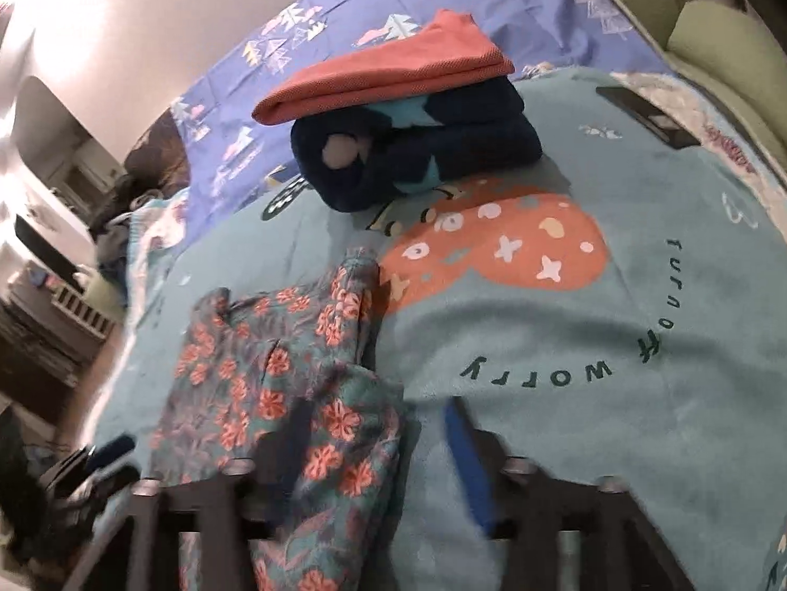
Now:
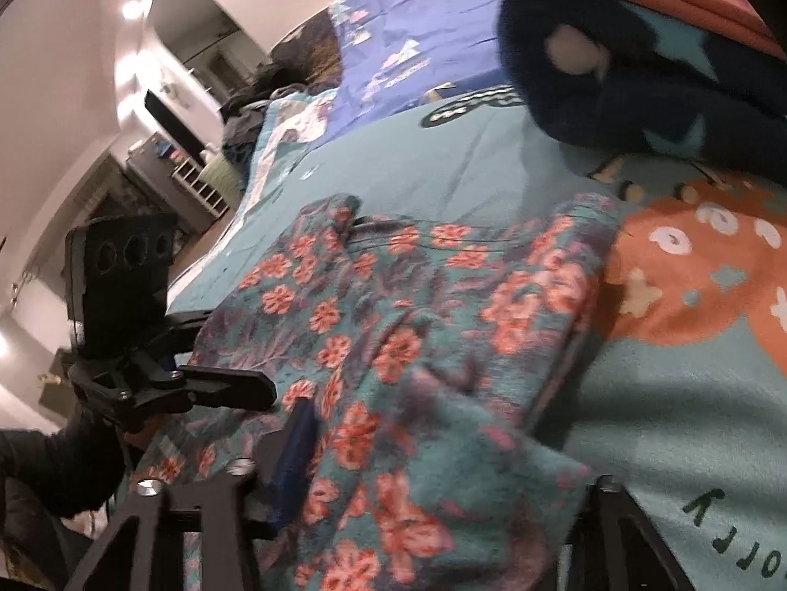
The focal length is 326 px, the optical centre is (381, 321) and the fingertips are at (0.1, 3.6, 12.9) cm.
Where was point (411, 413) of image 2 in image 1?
[296, 385]
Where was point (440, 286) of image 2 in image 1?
[288, 325]
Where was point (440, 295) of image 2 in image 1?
[289, 330]
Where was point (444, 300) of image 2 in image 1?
[293, 332]
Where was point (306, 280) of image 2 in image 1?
[210, 352]
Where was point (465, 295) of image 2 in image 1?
[303, 325]
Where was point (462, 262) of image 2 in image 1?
[296, 308]
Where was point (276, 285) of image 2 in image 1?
[195, 365]
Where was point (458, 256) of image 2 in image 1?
[294, 305]
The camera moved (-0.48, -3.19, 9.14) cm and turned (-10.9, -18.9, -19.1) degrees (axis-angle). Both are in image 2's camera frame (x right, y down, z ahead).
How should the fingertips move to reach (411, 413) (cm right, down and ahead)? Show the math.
Match in image 1: (296, 385)
Lens distortion: small
Without the rotation = (296, 385) rotated by (10.9, 18.9, 19.1) degrees = (399, 309)
Disparity in y = 309 - 413 = -104 px
Pixels from centre = 309 - 321 = -12 px
Depth = (focal length * move down - pixels from centre * move ahead) / disparity = (326 * (-3.19) - (-12) * 9.14) / (-104) = (-1039.94 - (-109.68)) / (-104) = -930.26 / (-104) = 8.9 cm
Right of the camera = (x - centre x) * depth / focal length = (411 - 381) * 8.9 / 326 = 0.8 cm
Down from the camera = (y - centre y) * depth / focal length = (413 - 321) * 8.9 / 326 = 2.5 cm
Offset = (right, down, depth) - fingertips = (0.8, 2.5, 8.9) - (0.1, 3.6, 12.9) = (0.7, -1.1, -4.0) cm
Between the fingers? no
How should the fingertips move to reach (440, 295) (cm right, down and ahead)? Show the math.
Match in image 1: (289, 330)
Lens distortion: small
Without the rotation = (289, 330) rotated by (10.9, 18.9, 19.1) degrees = (409, 256)
Disparity in y = 256 - 295 = -39 px
Pixels from centre = 256 - 321 = -65 px
Depth = (focal length * move down - pixels from centre * move ahead) / disparity = (326 * (-3.19) - (-65) * 9.14) / (-39) = (-1039.94 - (-594.1)) / (-39) = -445.84 / (-39) = 11.4 cm
Right of the camera = (x - centre x) * depth / focal length = (440 - 381) * 11.4 / 326 = 2.1 cm
Down from the camera = (y - centre y) * depth / focal length = (295 - 321) * 11.4 / 326 = -0.9 cm
Offset = (right, down, depth) - fingertips = (2.1, -0.9, 11.4) - (0.1, 3.6, 12.9) = (2.0, -4.5, -1.5) cm
Between the fingers? no
